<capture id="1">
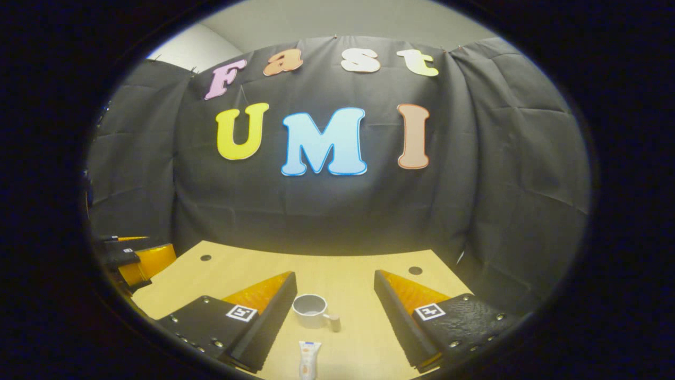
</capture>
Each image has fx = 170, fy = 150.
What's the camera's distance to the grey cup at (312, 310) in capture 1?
13.8 inches
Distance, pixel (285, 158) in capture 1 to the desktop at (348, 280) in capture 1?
24.6 inches
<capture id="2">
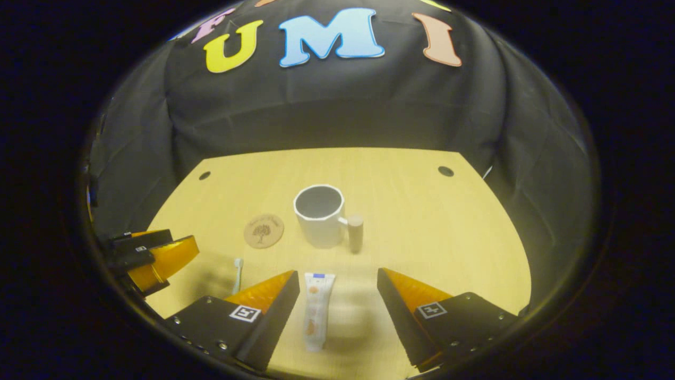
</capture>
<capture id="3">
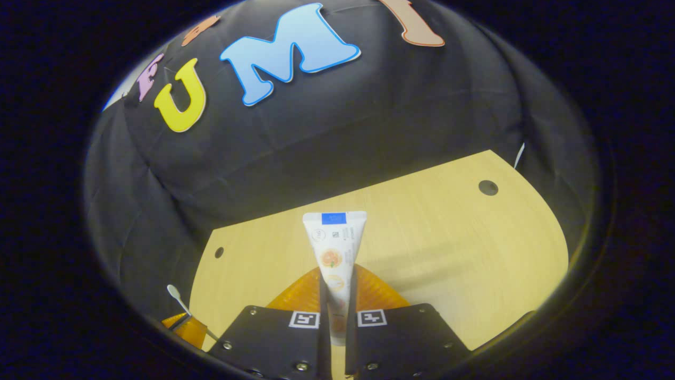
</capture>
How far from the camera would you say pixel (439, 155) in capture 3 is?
18.9 inches
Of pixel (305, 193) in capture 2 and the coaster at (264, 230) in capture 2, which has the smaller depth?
pixel (305, 193) in capture 2
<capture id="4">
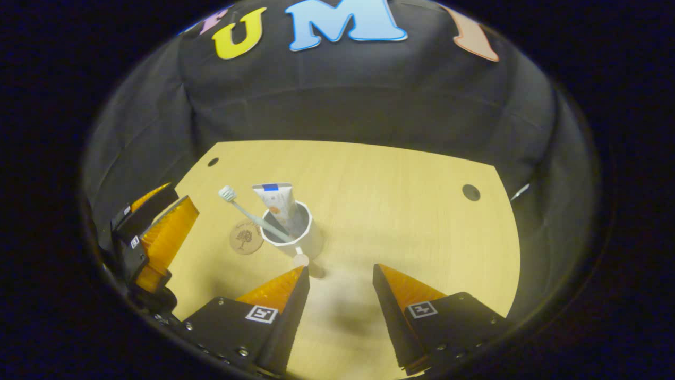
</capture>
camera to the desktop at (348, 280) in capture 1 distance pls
21.1 inches
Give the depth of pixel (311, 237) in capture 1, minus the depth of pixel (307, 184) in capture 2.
11.4 inches
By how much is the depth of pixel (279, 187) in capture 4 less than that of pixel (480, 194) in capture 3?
5.1 inches
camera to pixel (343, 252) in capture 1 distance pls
30.1 inches
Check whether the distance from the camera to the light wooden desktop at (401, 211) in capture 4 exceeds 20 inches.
no
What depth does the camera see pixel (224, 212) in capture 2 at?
15.6 inches
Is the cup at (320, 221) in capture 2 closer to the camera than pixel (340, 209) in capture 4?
yes
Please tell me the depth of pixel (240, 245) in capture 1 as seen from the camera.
30.6 inches
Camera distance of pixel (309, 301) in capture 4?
9.0 inches
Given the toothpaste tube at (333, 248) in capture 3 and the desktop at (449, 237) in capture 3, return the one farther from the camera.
the desktop
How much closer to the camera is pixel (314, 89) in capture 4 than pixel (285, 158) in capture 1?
11.0 inches
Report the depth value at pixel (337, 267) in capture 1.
24.4 inches
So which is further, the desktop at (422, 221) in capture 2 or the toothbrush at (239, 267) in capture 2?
the desktop
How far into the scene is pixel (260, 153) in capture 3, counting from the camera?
19.0 inches
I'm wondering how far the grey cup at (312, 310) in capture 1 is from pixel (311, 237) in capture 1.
16.9 inches
